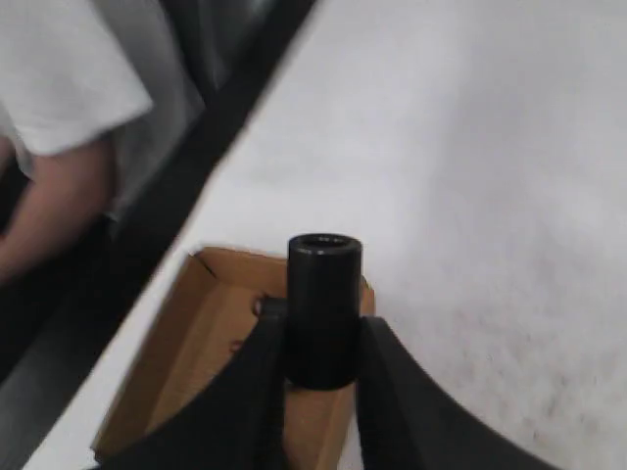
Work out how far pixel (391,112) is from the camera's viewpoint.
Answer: 50.0cm
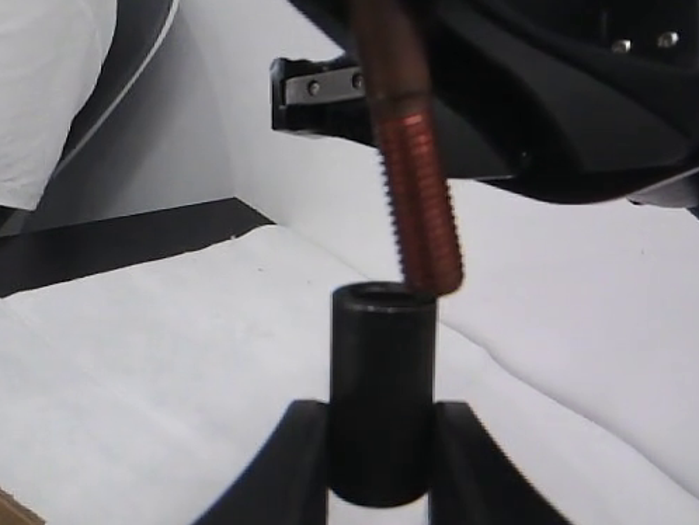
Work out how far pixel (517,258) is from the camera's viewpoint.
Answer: 71.4cm
